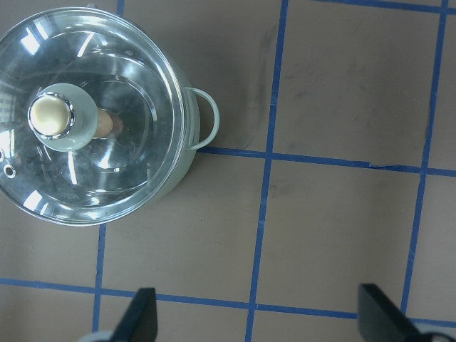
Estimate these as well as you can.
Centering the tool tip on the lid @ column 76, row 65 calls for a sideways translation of 8 inches left.
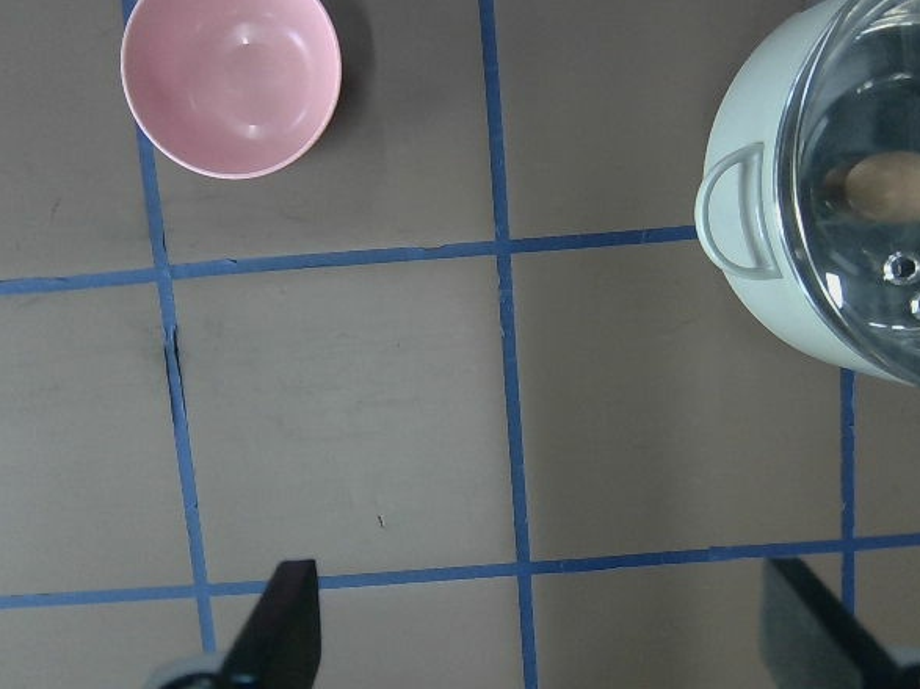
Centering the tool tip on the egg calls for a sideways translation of 9 inches right.
